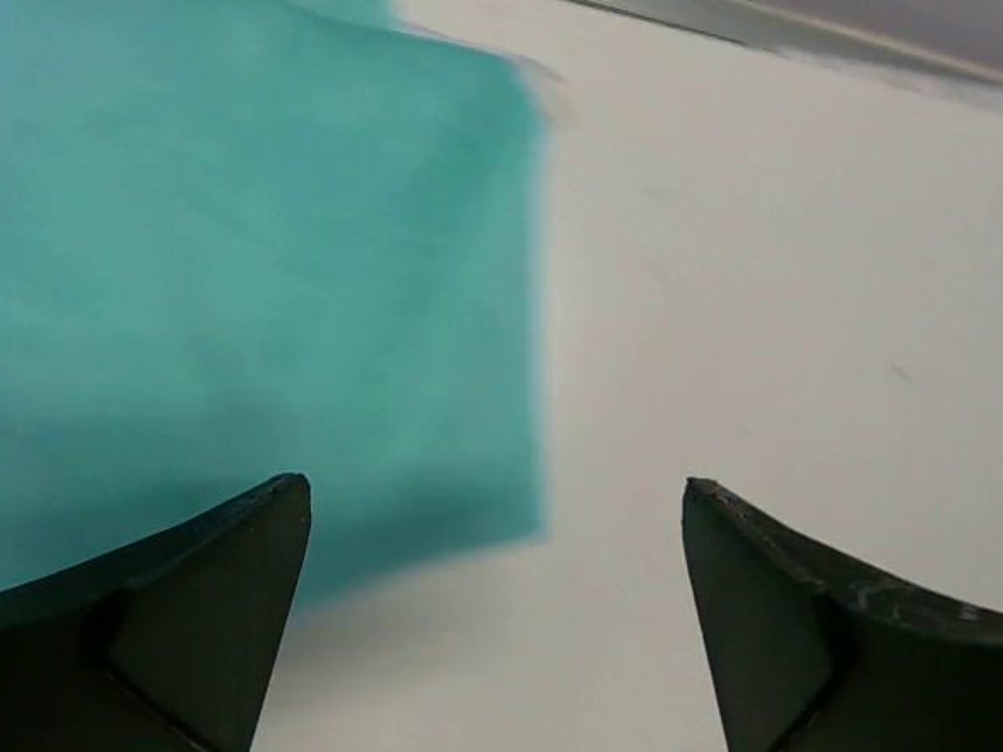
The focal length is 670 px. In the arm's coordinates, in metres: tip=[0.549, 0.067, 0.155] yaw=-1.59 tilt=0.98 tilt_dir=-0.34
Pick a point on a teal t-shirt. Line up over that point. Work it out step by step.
Teal t-shirt: at (241, 257)
Spot straight below the gripper: (382, 467)
Error right in the image ≈ -0.049 m
Error up in the image ≈ 0.073 m
Image right, in the arm's axes = (cos(yaw), sin(yaw)) = (cos(-1.59), sin(-1.59)) = (-0.019, -1.000)
Image up, in the arm's axes = (-sin(yaw), cos(yaw)) = (1.000, -0.019)
Move = error right × image right + error up × image up = -0.049 × (-0.019, -1.000) + 0.073 × (1.000, -0.019) = (0.074, 0.048) m
New position = tip + move = (0.549, 0.067) + (0.074, 0.048) = (0.623, 0.115) m
Distance to move = √(0.074² + 0.048²) = 0.088 m
Already lined up (within 0.02 m)? 0.088 ≥ 0.02, so no
